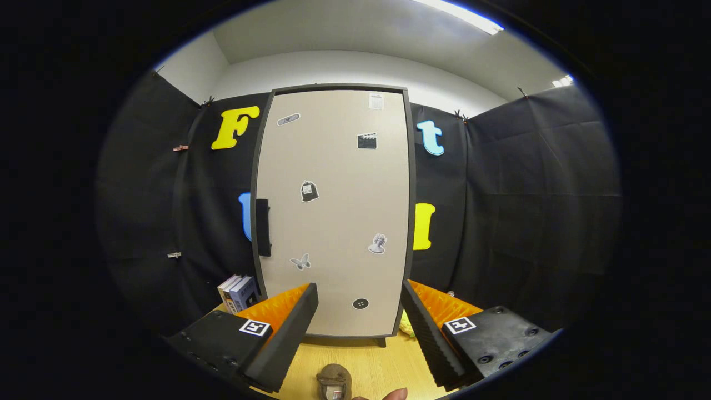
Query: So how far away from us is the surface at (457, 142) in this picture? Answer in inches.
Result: approximately 40.2 inches
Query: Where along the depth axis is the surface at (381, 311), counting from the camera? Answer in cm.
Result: approximately 39.0 centimeters
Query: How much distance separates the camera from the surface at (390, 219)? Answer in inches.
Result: approximately 15.3 inches
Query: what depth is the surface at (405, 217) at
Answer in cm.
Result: approximately 39.0 centimeters
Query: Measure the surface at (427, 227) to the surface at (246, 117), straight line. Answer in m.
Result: approximately 1.284 meters
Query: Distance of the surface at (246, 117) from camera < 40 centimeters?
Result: no
